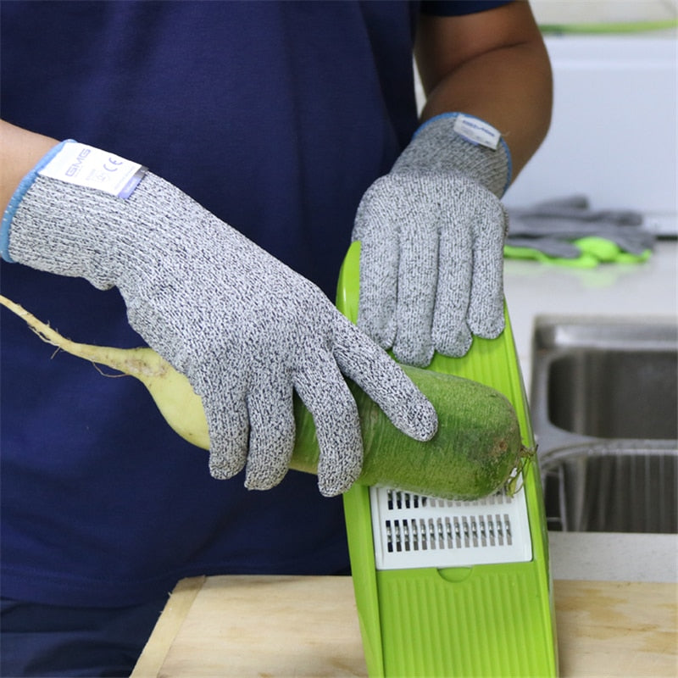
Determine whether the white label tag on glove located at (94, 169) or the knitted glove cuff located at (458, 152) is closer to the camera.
white label tag on glove
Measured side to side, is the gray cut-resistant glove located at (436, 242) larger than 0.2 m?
no
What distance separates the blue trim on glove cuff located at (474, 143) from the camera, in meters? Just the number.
1.026
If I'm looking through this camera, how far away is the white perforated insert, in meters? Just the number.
0.898
